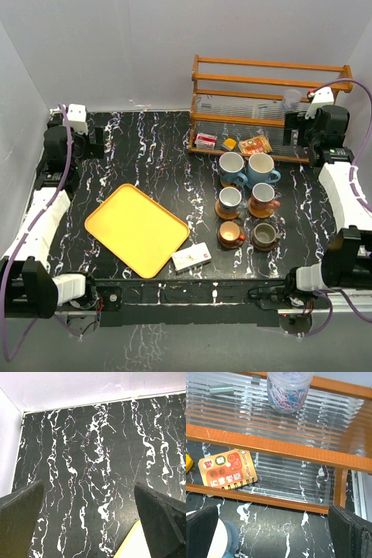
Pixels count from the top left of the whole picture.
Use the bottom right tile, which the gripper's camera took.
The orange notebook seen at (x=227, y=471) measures 10.7 cm across.
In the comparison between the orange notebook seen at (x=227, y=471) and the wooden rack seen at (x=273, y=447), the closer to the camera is the wooden rack.
